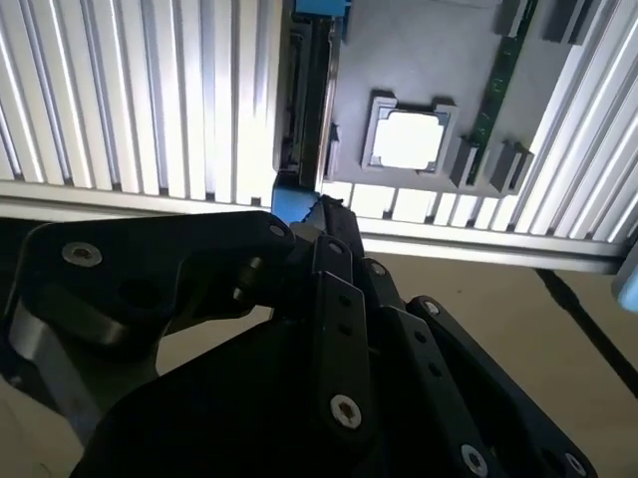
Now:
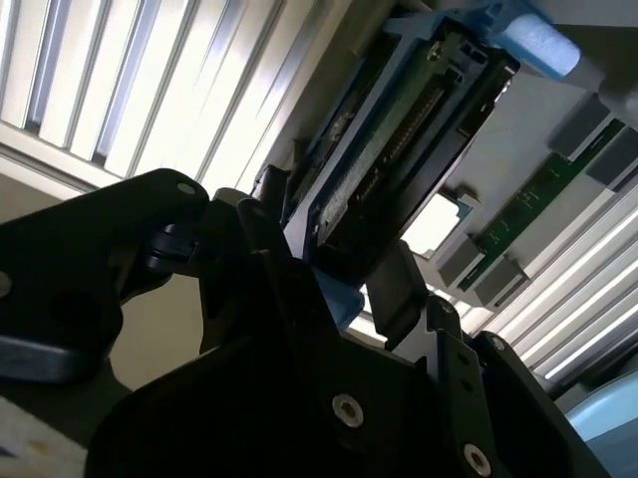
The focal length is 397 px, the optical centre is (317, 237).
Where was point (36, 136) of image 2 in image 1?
[121, 192]
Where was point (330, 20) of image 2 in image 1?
[274, 19]
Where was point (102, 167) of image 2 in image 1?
[168, 196]
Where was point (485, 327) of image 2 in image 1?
[522, 212]
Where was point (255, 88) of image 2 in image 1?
[244, 97]
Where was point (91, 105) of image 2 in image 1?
[144, 154]
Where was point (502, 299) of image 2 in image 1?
[514, 180]
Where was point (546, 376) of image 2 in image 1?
[609, 239]
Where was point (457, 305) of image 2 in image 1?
[485, 202]
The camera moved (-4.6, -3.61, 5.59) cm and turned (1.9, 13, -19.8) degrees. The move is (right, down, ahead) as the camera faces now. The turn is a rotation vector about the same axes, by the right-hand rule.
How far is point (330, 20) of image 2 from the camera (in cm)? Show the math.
Match in image 1: (274, 19)
Lens distortion: small
Corrected for the turn = (274, 19) rotated by (-1.9, -13, 19.8) degrees = (260, 12)
Disparity in x = 260 - 330 = -70 px
Pixels from centre = 260 - 317 = -57 px
Depth = (focal length · move right - pixels from centre · move ahead) / disparity = (397 · (-4.6) - (-57) · 5.59) / (-70) = (-1826.2 - (-318.63)) / (-70) = -1507.57 / (-70) = 21.5 cm
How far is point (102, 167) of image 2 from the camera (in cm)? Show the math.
Match in image 1: (168, 196)
Lens distortion: small
Corrected for the turn = (168, 196) rotated by (-1.9, -13, 19.8) degrees = (81, 135)
Disparity in y = 135 - 167 = -32 px
Pixels from centre = 135 - 237 = -102 px
Depth = (focal length · move down - pixels from centre · move ahead) / disparity = (397 · (-3.61) - (-102) · 5.59) / (-32) = (-1433.17 - (-570.18)) / (-32) = -862.99 / (-32) = 27.0 cm
